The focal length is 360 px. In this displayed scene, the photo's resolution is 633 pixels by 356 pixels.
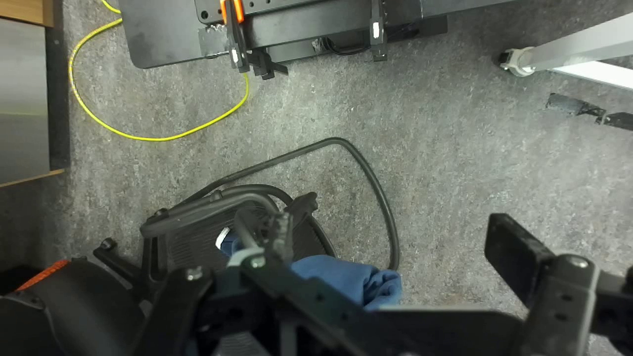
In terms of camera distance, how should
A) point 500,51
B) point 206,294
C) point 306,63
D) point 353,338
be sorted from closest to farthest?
point 353,338 → point 206,294 → point 500,51 → point 306,63

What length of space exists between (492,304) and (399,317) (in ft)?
4.721

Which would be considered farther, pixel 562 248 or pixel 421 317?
pixel 562 248

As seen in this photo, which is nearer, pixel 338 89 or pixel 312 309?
pixel 312 309

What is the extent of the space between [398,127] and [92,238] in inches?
59.78

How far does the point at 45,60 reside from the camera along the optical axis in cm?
149.1

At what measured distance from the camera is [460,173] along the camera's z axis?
4.078 feet

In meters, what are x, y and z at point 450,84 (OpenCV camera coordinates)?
(0.435, -0.310, 1.191)

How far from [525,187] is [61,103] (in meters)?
1.888

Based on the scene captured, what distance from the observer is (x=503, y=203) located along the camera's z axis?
123.2 centimetres

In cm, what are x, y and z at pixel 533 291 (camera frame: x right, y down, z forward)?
(7.5, 3.9, 12.7)

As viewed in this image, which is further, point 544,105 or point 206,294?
point 544,105

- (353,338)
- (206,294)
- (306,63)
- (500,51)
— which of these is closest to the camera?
(353,338)

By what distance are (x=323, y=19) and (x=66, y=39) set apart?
136.7 cm

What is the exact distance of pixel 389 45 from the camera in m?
1.208

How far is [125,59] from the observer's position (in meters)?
1.467

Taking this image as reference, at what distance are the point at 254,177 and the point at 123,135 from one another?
61.8 centimetres

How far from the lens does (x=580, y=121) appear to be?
1132mm

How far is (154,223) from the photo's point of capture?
84.0cm

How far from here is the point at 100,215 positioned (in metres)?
1.697

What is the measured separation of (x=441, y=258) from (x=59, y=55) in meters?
1.749

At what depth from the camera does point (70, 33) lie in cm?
149.1

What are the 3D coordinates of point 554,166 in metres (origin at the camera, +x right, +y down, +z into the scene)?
(0.764, -0.040, 1.176)
